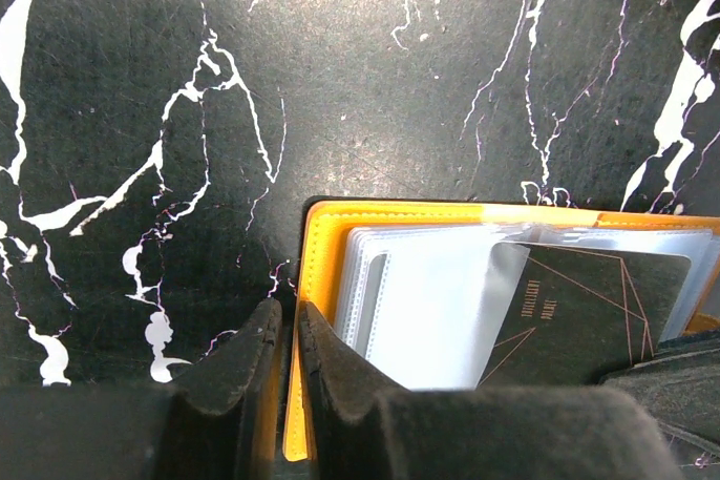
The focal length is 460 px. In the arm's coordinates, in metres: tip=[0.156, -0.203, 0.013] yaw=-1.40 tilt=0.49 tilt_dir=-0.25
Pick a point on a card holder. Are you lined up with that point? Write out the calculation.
Card holder: at (320, 242)
Going straight down, the gripper lands at: (286, 307)
Offset right in the picture ≈ 0.010 m
Offset up in the picture ≈ 0.024 m
Picture right, in the arm's axes = (cos(yaw), sin(yaw)) = (cos(-1.40), sin(-1.40)) = (0.170, -0.985)
Picture up, in the arm's axes = (-sin(yaw), cos(yaw)) = (0.985, 0.170)
Move = offset right · picture right + offset up · picture up = 0.010 · (0.170, -0.985) + 0.024 · (0.985, 0.170) = (0.025, -0.006) m
Target = tip + move = (0.156, -0.203) + (0.025, -0.006) = (0.181, -0.209) m
Distance to move = √(0.025² + (-0.006)²) = 0.026 m
Lined up (within 0.02 m)? 0.026 ≥ 0.02, so no
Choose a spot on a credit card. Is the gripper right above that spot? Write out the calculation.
Credit card: at (583, 315)
Going straight down, the gripper lands at: (286, 307)
Offset right in the picture ≈ 0.093 m
Offset up in the picture ≈ 0.000 m
Picture right, in the arm's axes = (cos(yaw), sin(yaw)) = (cos(-1.40), sin(-1.40)) = (0.170, -0.985)
Picture up, in the arm's axes = (-sin(yaw), cos(yaw)) = (0.985, 0.170)
Move = offset right · picture right + offset up · picture up = 0.093 · (0.170, -0.985) + 0.000 · (0.985, 0.170) = (0.016, -0.092) m
Target = tip + move = (0.156, -0.203) + (0.016, -0.092) = (0.172, -0.295) m
Distance to move = √(0.016² + (-0.092)²) = 0.093 m
Lined up (within 0.02 m)? 0.093 ≥ 0.02, so no
